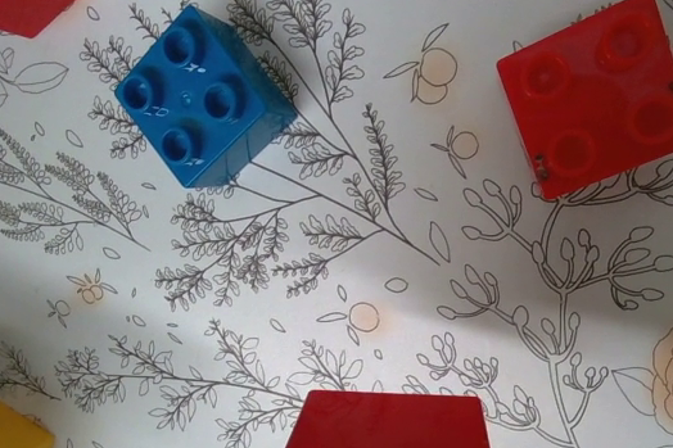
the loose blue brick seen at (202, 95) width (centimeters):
3.4
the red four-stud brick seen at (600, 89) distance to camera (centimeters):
9.9
